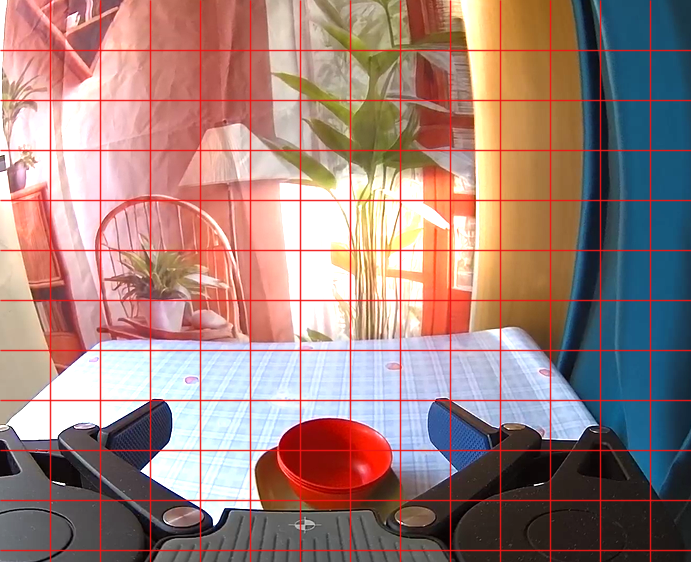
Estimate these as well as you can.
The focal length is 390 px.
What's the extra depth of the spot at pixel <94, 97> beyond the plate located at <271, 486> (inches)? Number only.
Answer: 14.9
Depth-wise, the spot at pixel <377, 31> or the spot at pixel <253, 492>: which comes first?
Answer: spot at pixel <253, 492>
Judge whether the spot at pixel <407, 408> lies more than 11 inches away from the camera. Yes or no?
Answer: yes
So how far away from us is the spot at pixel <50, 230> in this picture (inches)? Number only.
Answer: 35.1
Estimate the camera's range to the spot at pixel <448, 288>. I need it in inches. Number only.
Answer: 32.3
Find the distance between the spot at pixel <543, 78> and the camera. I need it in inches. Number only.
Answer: 28.1
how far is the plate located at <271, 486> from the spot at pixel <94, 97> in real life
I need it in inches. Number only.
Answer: 37.4
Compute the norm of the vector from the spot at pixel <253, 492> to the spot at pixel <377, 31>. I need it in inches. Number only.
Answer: 32.0
